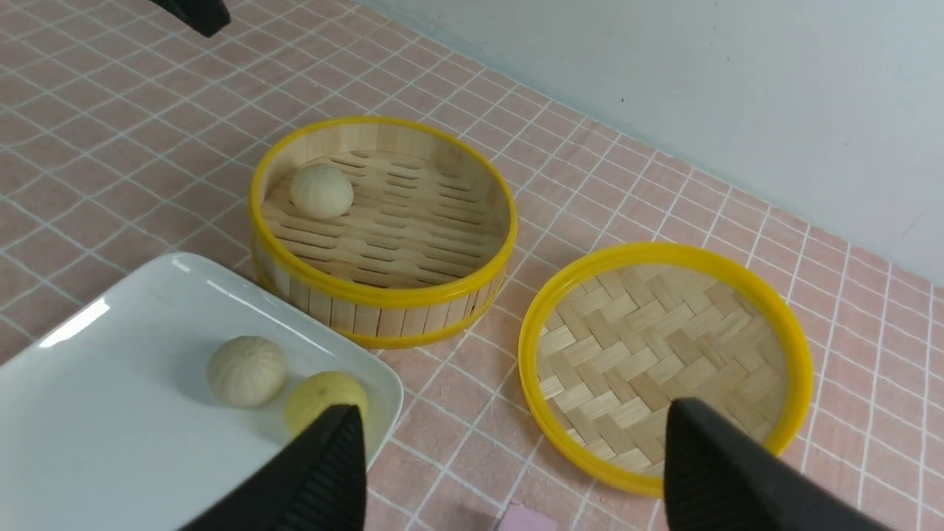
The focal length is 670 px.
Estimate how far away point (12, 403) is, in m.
0.445
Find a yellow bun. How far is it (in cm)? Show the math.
Pixel: (329, 389)
Endpoints: (285, 411), (363, 389)
Apparent size = √((363 - 285)² + (411 - 389)²) = 81 px
Actual size ≈ 5.4 cm
Distance from the camera = focal length × actual size / apparent size = 670 × 5.4 / 81 = 44.7 cm
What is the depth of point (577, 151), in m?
0.779
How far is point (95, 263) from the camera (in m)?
0.542
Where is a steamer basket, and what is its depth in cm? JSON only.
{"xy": [388, 270], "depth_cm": 57.0}
